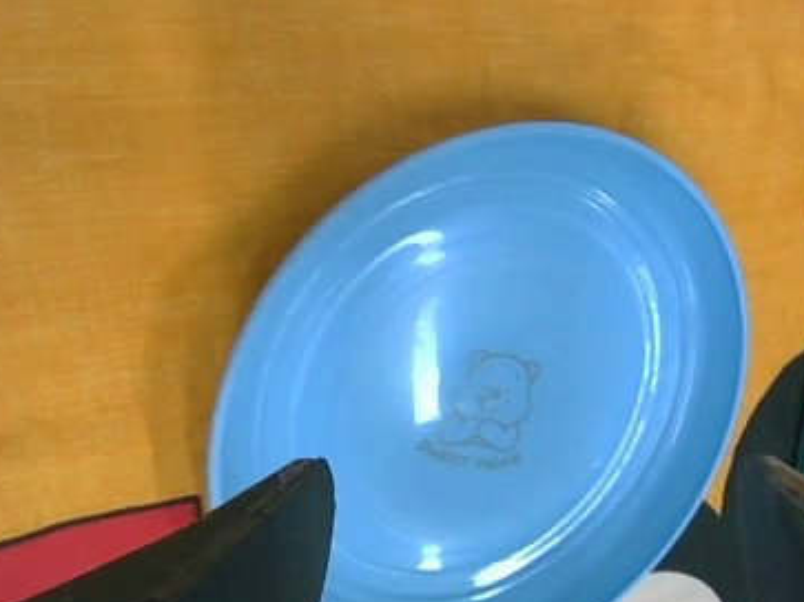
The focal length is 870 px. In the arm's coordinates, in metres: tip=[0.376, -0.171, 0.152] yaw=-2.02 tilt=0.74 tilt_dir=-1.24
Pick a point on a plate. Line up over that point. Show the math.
Plate: at (503, 339)
Going straight down, the gripper lands at: (307, 308)
Offset right in the image ≈ 0.070 m
Offset up in the image ≈ -0.026 m
Image right, in the arm's axes = (cos(yaw), sin(yaw)) = (cos(-2.02), sin(-2.02)) = (-0.434, -0.901)
Image up, in the arm's axes = (-sin(yaw), cos(yaw)) = (0.901, -0.434)
Move = offset right · image right + offset up · image up = 0.070 · (-0.434, -0.901) + (-0.026) · (0.901, -0.434) = (-0.054, -0.052) m
Target = tip + move = (0.376, -0.171) + (-0.054, -0.052) = (0.322, -0.223) m
Distance to move = √((-0.054)² + (-0.052)²) = 0.075 m
Lined up before moving (within 0.02 m)? 0.075 ≥ 0.02, so no
